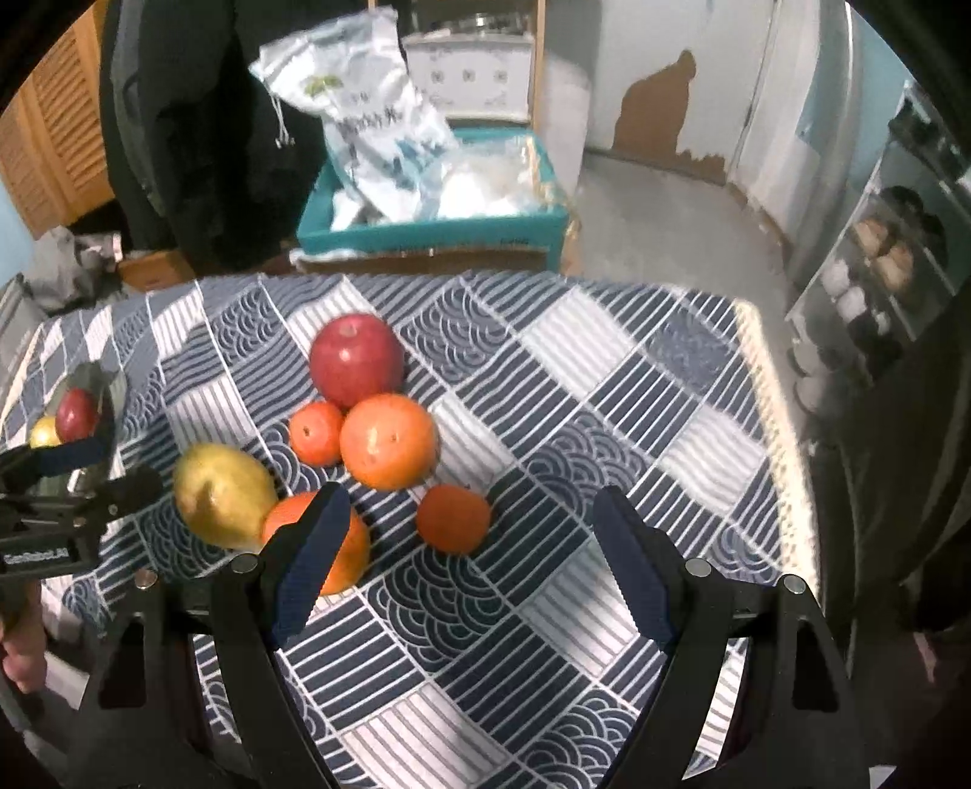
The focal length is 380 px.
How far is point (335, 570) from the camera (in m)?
0.182
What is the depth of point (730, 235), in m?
1.014
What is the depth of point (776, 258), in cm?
97.0
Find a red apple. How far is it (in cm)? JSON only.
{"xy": [355, 354], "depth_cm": 23.7}
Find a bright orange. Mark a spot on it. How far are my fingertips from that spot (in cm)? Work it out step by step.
Where the fingertips would meet: pixel (473, 496), depth ≈ 12.9 cm
Bright orange: pixel (389, 436), depth ≈ 22.1 cm
Forward = object depth − fingertip depth = 22.1 − 12.9 = 9.2 cm
Right of the fingertips ≈ -4.9 cm
Down from the fingertips ≈ -1.0 cm
Total distance = √(forward² + right² + down²) = √(9.2² + (-4.9)² + (-1.0)²) = 10.5 cm
